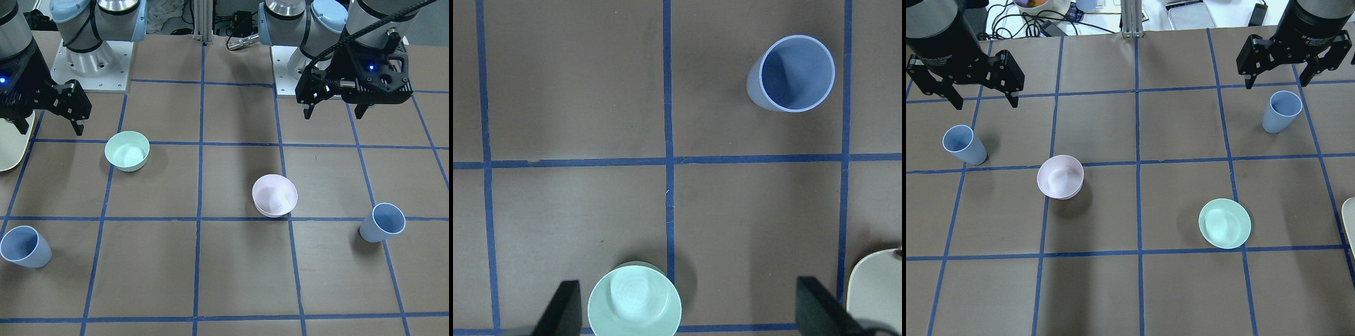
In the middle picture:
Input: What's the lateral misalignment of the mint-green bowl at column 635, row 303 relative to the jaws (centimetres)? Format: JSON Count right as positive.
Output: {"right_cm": -4.7}
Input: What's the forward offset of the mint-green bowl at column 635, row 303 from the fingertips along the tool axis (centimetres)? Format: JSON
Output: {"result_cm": 31.0}
